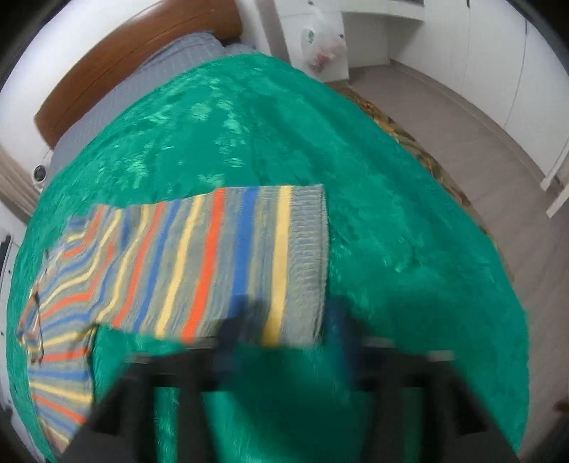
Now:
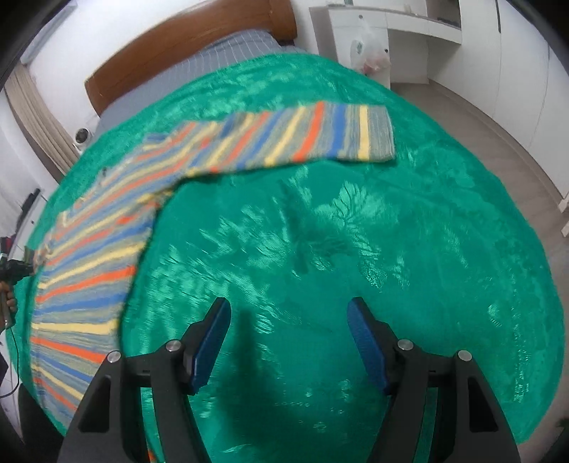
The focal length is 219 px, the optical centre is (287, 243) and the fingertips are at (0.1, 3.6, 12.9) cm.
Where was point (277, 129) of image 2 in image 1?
[168, 251]
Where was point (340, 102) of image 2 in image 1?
[250, 181]
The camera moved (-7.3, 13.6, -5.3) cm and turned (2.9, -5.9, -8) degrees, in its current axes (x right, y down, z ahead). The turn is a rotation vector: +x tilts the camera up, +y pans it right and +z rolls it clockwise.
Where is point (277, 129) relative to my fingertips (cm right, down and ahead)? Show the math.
Match in image 1: (168, 251)
Lens distortion: too large to triangulate
Depth by eye: about 23.2 cm
Right of the camera: about -1.2 cm
Down from the camera: about -13.4 cm
Offset = (right, down, depth) - fingertips = (-1.2, -13.4, 23.2) - (0.1, 3.6, 12.9) = (-1.3, -17.0, 10.3) cm
Would closing now pinch that exact spot? no
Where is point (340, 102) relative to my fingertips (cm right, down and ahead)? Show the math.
Match in image 1: (250, 181)
Lens distortion: too large to triangulate
Depth by eye: about 23.6 cm
Right of the camera: about 6.8 cm
Down from the camera: about -18.4 cm
Offset = (right, down, depth) - fingertips = (6.8, -18.4, 23.6) - (0.1, 3.6, 12.9) = (6.7, -22.0, 10.7) cm
Would closing now pinch that exact spot? no
